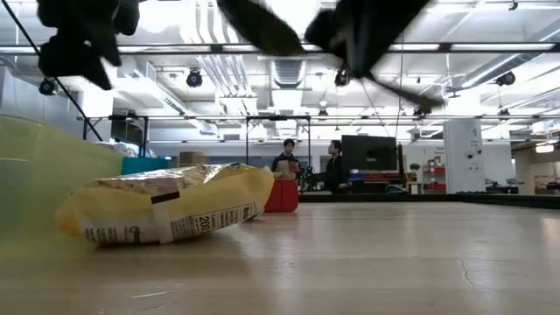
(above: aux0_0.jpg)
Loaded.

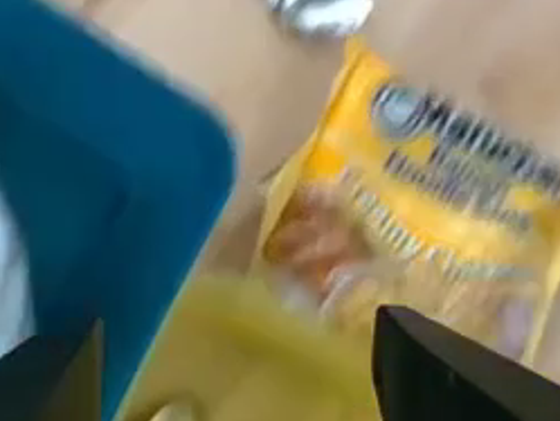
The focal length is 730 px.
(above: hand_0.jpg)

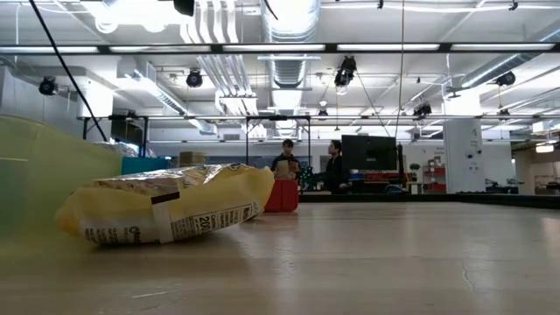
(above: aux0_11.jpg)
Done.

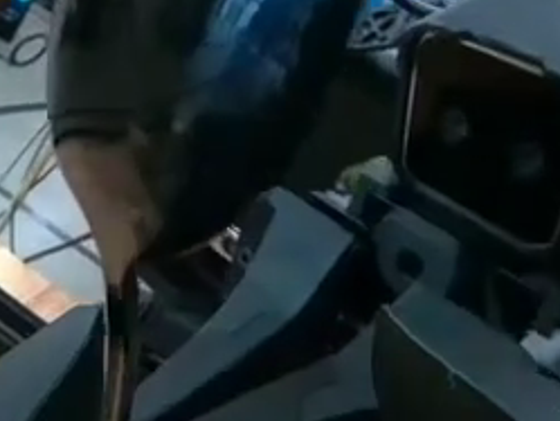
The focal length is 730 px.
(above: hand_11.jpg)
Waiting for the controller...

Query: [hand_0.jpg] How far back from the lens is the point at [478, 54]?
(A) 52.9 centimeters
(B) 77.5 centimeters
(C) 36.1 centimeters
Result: C
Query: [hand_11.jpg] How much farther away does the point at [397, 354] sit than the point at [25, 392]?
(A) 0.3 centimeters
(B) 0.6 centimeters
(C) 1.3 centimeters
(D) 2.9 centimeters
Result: D
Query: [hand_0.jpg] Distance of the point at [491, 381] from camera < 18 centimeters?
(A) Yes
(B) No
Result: A
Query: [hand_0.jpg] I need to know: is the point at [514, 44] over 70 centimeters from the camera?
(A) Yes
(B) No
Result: B
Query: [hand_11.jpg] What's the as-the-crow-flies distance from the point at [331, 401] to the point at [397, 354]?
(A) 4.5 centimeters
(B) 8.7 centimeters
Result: A
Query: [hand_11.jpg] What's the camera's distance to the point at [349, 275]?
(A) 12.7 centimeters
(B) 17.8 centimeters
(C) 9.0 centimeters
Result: B
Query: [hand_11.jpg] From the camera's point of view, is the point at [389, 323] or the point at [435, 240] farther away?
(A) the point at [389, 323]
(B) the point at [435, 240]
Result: B
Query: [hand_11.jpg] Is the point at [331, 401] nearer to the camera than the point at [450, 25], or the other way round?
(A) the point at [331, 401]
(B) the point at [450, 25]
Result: A
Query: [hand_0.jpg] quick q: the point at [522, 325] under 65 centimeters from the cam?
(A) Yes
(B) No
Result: A
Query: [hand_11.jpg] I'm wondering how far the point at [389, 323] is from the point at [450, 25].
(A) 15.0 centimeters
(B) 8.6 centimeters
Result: B
